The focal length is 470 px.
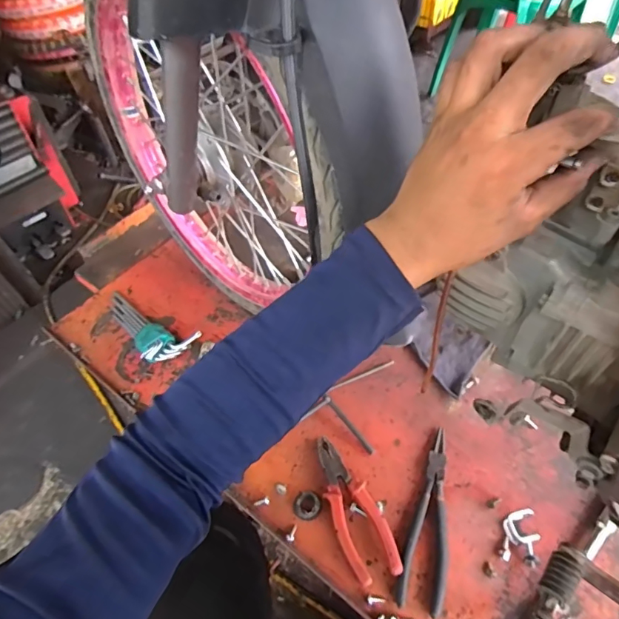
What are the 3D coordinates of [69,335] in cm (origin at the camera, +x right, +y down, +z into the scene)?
(-41.5, 4.4, 80.9)

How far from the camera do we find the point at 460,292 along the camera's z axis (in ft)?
1.175

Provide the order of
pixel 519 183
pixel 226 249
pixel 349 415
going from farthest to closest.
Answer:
1. pixel 226 249
2. pixel 349 415
3. pixel 519 183

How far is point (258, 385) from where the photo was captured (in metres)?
0.320

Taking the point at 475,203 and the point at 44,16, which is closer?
the point at 475,203

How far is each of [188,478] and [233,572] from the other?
0.452m

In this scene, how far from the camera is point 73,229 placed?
174.2 centimetres

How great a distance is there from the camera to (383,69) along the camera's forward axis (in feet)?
1.186

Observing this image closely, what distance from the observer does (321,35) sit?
13.37 inches

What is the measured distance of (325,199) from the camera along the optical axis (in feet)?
1.511

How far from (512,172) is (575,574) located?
0.245 meters

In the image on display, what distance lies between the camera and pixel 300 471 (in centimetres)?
61.5

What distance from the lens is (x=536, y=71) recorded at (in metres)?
0.224

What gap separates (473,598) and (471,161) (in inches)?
19.14

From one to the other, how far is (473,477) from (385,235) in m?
0.426

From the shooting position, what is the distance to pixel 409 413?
0.659m

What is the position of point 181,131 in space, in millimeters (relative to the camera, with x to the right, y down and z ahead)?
(-134, -187, 489)

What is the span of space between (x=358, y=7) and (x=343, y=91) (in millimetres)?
59

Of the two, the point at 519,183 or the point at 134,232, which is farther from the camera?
the point at 134,232

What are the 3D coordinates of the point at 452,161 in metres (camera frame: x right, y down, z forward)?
(0.077, -0.080, 0.250)

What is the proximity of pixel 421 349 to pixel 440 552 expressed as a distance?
0.285 metres

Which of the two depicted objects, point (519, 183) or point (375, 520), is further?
point (375, 520)

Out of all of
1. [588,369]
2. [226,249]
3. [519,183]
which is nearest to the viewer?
[519,183]
